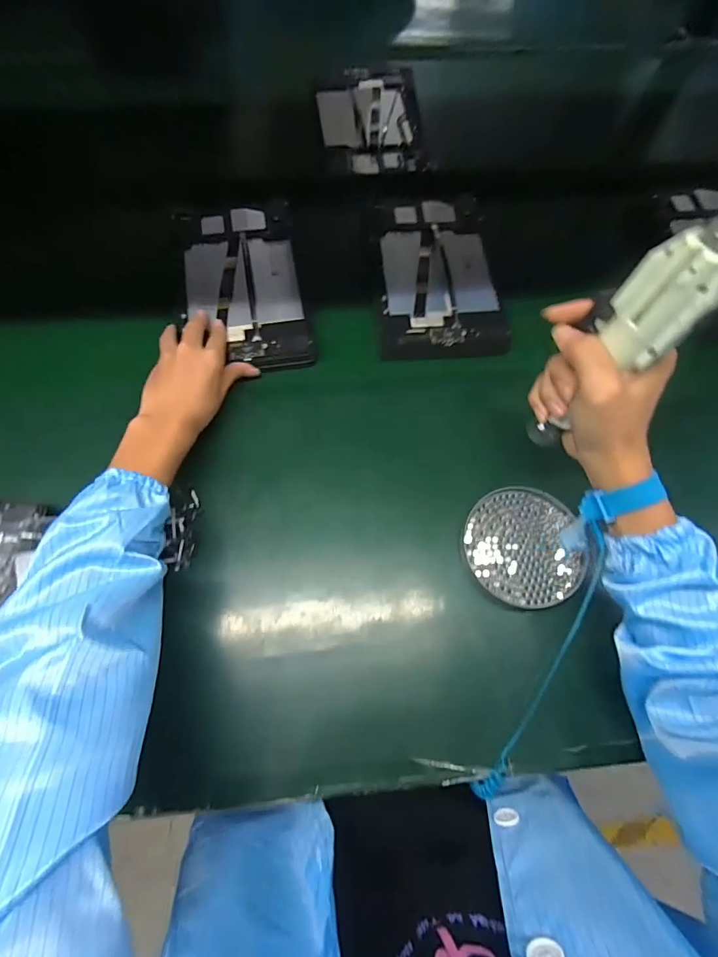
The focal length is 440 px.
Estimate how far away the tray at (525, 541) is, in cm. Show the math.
Endpoints: (462, 548), (587, 549)
Physical size ≈ 12.1 cm
Size in pixels = √((587 − 462)² + (549 − 548)²) = 125 px
Distance = focal length × physical size ÷ size in pixels = 440 × 12.1 ÷ 125 = 42.6 cm
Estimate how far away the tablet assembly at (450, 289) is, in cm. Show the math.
Endpoints: (442, 200), (442, 358)
Physical size ≈ 19.5 cm
Size in pixels = 358 − 200 = 158 px
Distance = focal length × physical size ÷ size in pixels = 440 × 19.5 ÷ 158 = 54.3 cm
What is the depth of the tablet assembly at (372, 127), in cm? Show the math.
Endpoints: (319, 121), (421, 121)
Physical size ≈ 15.4 cm
Size in pixels = 421 − 319 = 102 px
Distance = focal length × physical size ÷ size in pixels = 440 × 15.4 ÷ 102 = 66.4 cm
